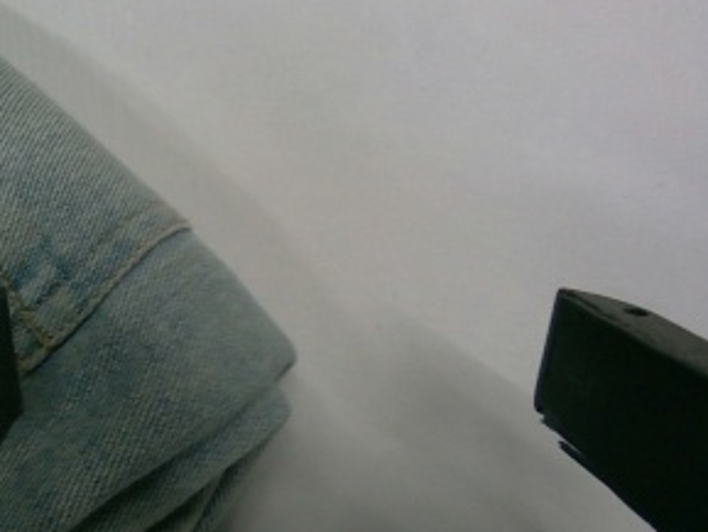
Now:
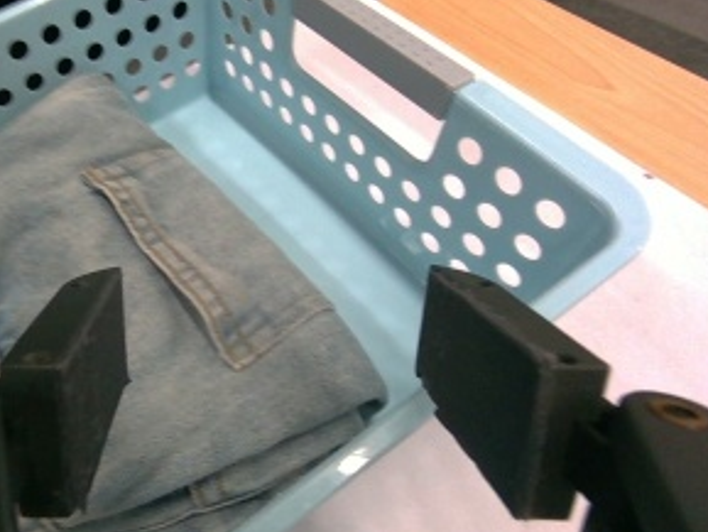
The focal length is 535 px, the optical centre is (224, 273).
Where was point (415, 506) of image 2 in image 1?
out of view
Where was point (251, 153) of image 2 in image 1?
out of view
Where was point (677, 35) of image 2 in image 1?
out of view
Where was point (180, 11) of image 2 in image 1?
out of view
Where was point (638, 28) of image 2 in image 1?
out of view
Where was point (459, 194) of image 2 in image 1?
out of view
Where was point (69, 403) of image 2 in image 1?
on the gripper
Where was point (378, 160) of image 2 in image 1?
out of view
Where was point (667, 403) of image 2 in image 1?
on the gripper
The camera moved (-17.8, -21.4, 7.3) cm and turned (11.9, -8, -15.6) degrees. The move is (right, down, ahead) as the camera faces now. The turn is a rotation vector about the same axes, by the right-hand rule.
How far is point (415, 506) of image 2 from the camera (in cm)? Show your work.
Match in image 1: out of view, so can't triangulate
Estimated depth ≈ 17.5 cm
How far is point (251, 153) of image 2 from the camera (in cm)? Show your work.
Match in image 1: out of view, so can't triangulate
Estimated depth ≈ 26.2 cm
